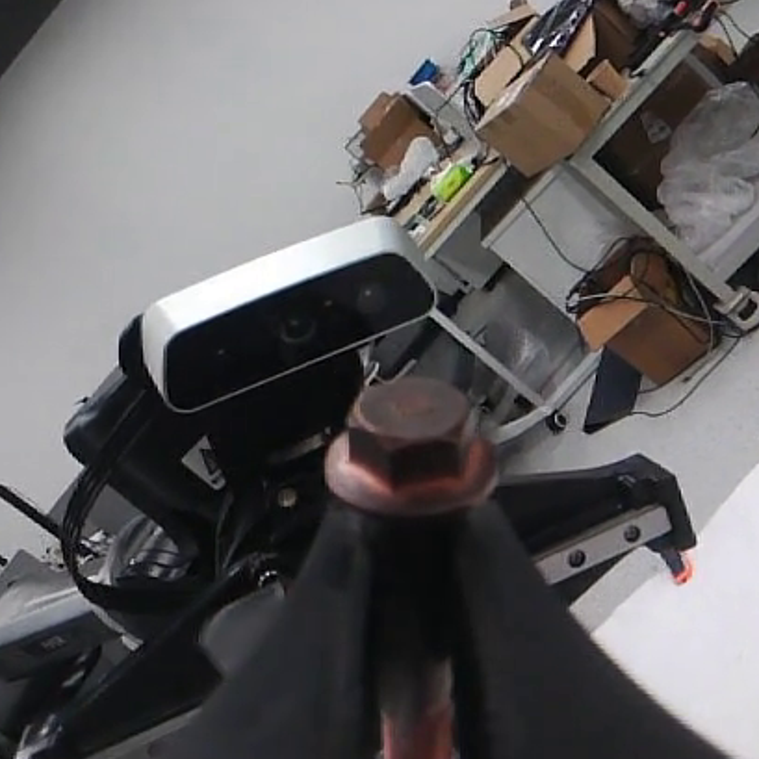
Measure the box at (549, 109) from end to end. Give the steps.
Actual size ≈ 31.0 cm
Edge pixels: (505, 159), (579, 76)
Size in pixels = √((579 − 505)² + (159 − 76)²) = 111 px
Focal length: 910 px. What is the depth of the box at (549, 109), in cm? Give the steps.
Distance = focal length × actual size ÷ size in pixels = 910 × 31.0 ÷ 111 = 254.1 cm
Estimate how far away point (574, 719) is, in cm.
7.3
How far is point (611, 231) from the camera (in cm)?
282.6
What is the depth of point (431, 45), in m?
4.107
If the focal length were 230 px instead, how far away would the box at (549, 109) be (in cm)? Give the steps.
Distance = focal length × actual size ÷ size in pixels = 230 × 31.0 ÷ 111 = 64.2 cm
